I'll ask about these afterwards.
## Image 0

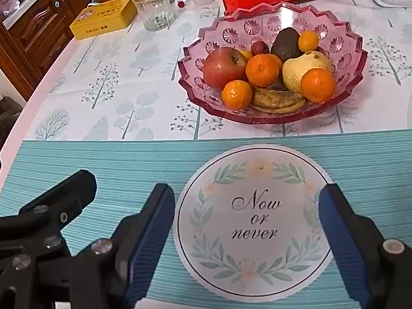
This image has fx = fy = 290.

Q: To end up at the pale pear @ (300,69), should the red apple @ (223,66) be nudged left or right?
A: right
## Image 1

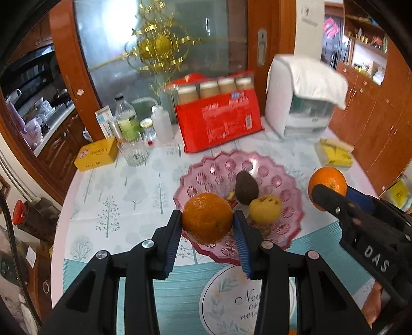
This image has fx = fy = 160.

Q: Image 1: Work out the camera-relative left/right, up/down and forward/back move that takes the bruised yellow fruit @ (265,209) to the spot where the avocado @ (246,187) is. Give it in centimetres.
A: 2.5 cm to the left / 3.9 cm up / 5.6 cm forward
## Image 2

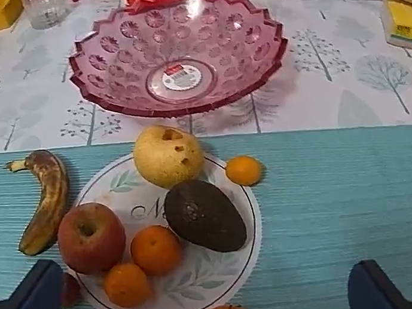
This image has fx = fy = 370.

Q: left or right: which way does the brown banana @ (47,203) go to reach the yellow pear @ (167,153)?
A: right
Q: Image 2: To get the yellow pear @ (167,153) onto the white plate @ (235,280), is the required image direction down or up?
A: down
